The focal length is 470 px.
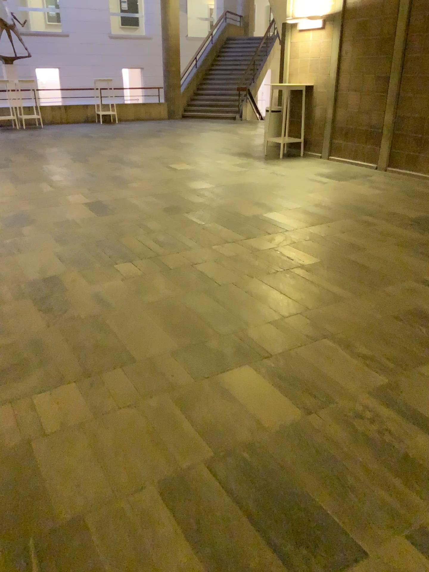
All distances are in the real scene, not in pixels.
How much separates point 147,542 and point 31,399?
3.11 ft

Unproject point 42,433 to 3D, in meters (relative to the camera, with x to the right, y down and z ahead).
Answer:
(-0.70, 0.63, 1.94)

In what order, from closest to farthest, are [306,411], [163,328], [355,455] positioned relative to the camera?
1. [355,455]
2. [306,411]
3. [163,328]

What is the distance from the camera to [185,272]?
11.4ft

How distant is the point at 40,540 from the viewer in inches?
58.5

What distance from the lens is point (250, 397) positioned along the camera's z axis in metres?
2.16

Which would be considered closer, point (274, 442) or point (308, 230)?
point (274, 442)

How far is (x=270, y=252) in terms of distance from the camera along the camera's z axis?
3896 mm

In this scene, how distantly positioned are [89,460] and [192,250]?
7.69 feet

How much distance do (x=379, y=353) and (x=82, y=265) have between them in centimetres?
223

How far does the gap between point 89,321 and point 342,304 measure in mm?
1572

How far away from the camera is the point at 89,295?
3133 millimetres

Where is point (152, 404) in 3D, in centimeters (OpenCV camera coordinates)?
(-27, 56, 211)

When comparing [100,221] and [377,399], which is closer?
[377,399]

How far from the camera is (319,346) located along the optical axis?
2.57 metres

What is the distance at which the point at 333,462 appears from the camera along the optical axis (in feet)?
5.89

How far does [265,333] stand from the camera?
269cm

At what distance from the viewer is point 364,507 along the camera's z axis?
5.27 feet

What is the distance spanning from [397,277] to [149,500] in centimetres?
250

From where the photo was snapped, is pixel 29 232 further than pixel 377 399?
Yes

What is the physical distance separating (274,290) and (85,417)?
161 cm

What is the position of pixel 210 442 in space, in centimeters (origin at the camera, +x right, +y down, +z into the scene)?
(-1, 65, 189)

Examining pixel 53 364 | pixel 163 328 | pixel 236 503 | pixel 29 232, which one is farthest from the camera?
pixel 29 232
